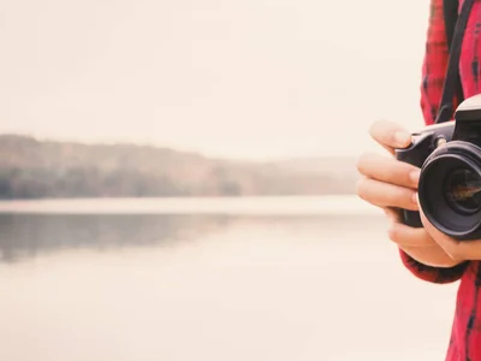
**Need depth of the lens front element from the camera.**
681 mm

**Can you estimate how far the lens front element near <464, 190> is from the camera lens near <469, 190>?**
4 mm

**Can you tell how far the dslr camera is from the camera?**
656 mm

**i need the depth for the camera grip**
759 mm

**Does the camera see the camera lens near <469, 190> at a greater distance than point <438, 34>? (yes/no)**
no

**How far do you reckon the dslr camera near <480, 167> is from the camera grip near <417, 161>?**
109 mm

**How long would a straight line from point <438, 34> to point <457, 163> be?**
180 mm

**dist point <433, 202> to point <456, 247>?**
36 mm

